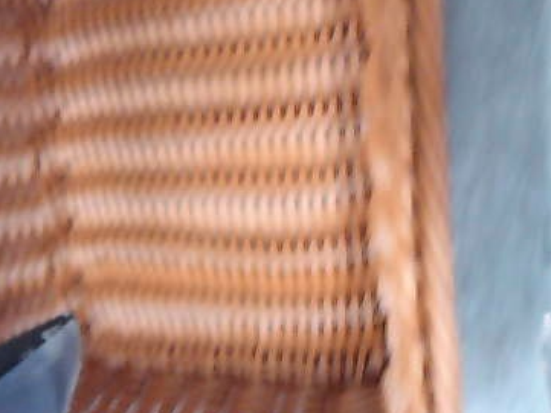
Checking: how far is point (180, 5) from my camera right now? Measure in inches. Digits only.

10.1

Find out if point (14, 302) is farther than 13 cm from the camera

yes

